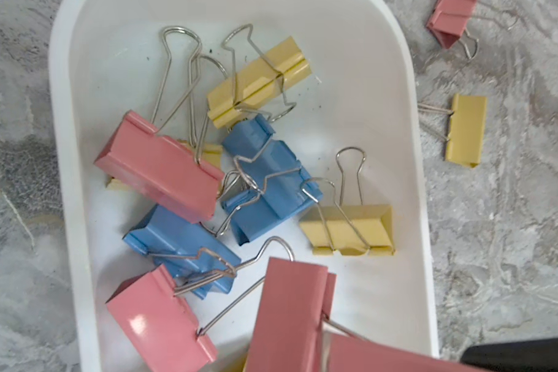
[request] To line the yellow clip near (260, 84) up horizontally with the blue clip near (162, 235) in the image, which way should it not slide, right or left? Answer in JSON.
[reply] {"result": "right"}
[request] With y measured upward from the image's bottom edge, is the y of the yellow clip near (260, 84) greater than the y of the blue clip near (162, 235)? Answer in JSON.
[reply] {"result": "yes"}
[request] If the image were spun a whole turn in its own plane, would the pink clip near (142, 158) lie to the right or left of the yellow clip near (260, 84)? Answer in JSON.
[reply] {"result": "left"}
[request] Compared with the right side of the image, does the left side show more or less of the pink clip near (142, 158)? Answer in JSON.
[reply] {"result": "more"}
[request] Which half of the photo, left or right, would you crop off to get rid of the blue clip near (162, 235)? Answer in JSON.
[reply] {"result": "left"}
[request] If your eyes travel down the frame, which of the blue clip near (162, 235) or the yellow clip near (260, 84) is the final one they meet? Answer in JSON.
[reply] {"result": "the blue clip"}
